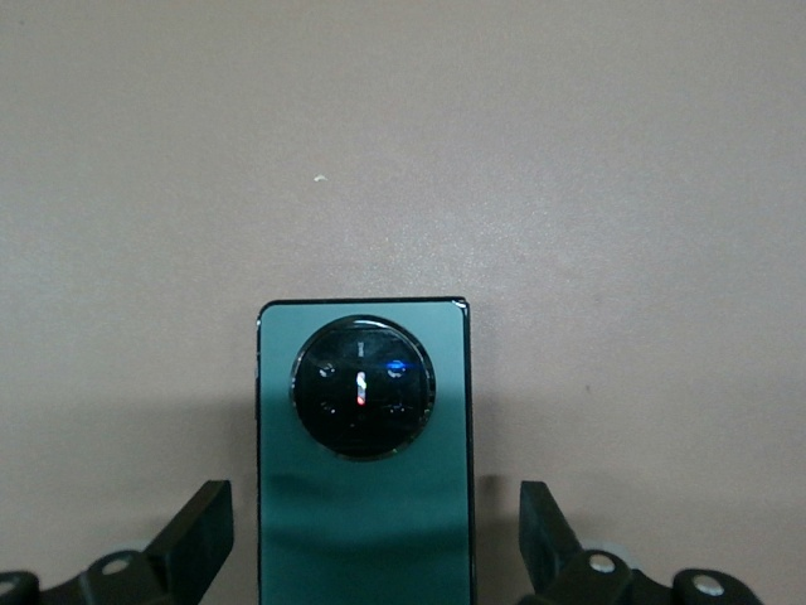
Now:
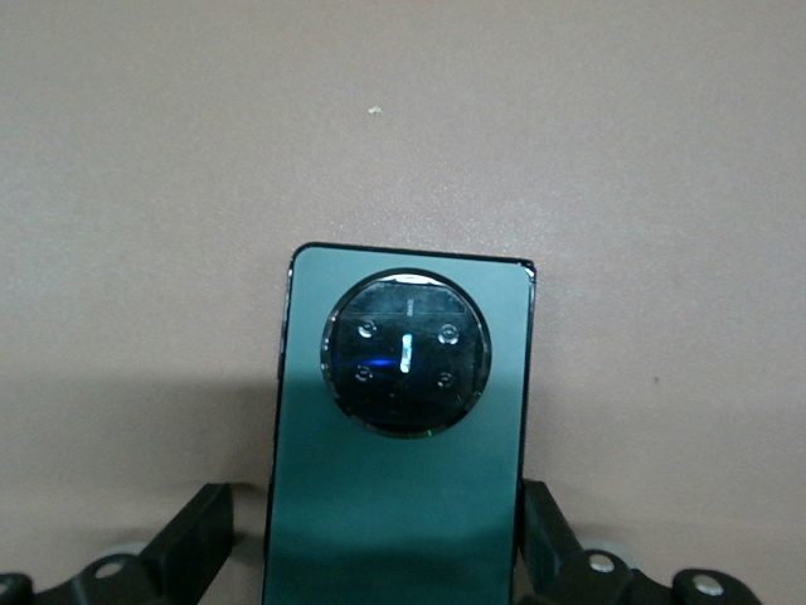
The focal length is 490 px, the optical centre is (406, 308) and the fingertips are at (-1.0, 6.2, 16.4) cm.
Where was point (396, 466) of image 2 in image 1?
[362, 484]
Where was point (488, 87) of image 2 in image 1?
[417, 147]
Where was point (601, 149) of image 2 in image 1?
[521, 190]
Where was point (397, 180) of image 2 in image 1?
[344, 237]
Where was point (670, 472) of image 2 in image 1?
[609, 467]
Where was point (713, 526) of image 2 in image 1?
[656, 508]
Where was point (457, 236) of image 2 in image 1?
[401, 280]
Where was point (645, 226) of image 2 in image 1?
[566, 254]
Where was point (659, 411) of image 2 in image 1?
[593, 415]
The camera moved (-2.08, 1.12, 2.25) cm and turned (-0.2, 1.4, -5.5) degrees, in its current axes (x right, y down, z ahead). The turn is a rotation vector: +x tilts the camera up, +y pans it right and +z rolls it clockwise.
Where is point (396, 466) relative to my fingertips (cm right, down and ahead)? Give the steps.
In image 1: (362, 484)
Lens distortion: small
With the camera's turn undone = (362, 484) rotated by (0.2, -1.4, 5.5) degrees = (333, 477)
Disparity in x = 333 - 396 = -63 px
Pixels from centre = 333 - 406 = -73 px
Depth = (focal length * move right - pixels from centre * move ahead) / disparity = (490 * (-2.08) - (-73) * 2.25) / (-63) = (-1019.2 - (-164.25)) / (-63) = -854.95 / (-63) = 13.6 cm
Right of the camera = (x - centre x) * depth / focal length = (396 - 406) * 13.6 / 490 = -0.3 cm
Down from the camera = (y - centre y) * depth / focal length = (466 - 308) * 13.6 / 490 = 4.4 cm
Offset = (right, down, depth) - fingertips = (-0.3, 4.4, 13.6) - (-1.0, 6.2, 16.4) = (0.7, -1.8, -2.8) cm
If I closed now, would that point be between the fingertips? no
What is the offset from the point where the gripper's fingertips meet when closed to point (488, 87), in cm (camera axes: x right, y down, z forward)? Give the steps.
In image 1: (417, 147)
Lens distortion: small
With the camera's turn undone = (417, 147) rotated by (0.2, -1.4, 5.5) degrees = (421, 146)
Disparity in x = 421 - 488 = -67 px
Pixels from centre = 421 - 406 = 15 px
Depth = (focal length * move right - pixels from centre * move ahead) / disparity = (490 * (-2.08) - 15 * 2.25) / (-67) = (-1019.2 - 33.75) / (-67) = -1052.95 / (-67) = 15.7 cm
Right of the camera = (x - centre x) * depth / focal length = (488 - 406) * 15.7 / 490 = 2.6 cm
Down from the camera = (y - centre y) * depth / focal length = (87 - 308) * 15.7 / 490 = -7.1 cm
Offset = (right, down, depth) - fingertips = (2.6, -7.1, 15.7) - (-1.0, 6.2, 16.4) = (3.6, -13.3, -0.7) cm
If I closed now, would that point be between the fingertips? no
